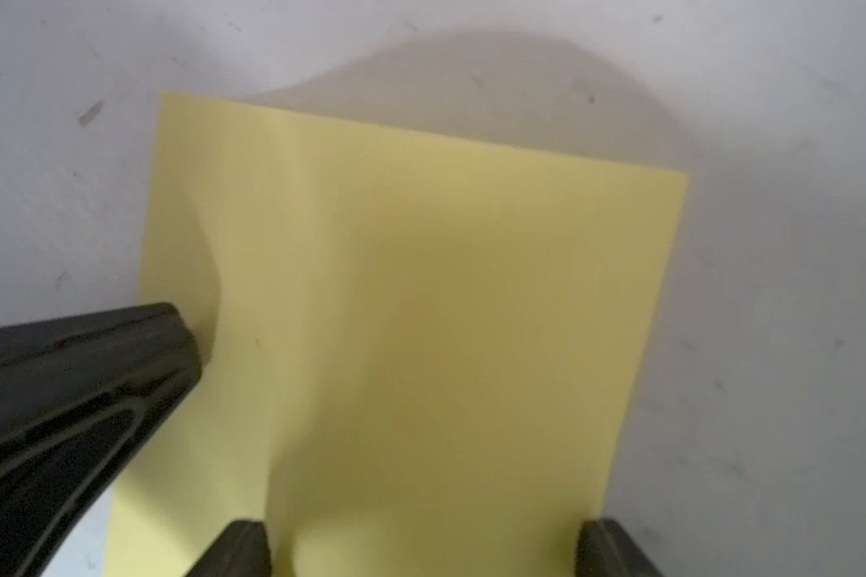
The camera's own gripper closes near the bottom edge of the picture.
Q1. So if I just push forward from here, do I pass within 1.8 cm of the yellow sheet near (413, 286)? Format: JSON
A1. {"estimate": false}

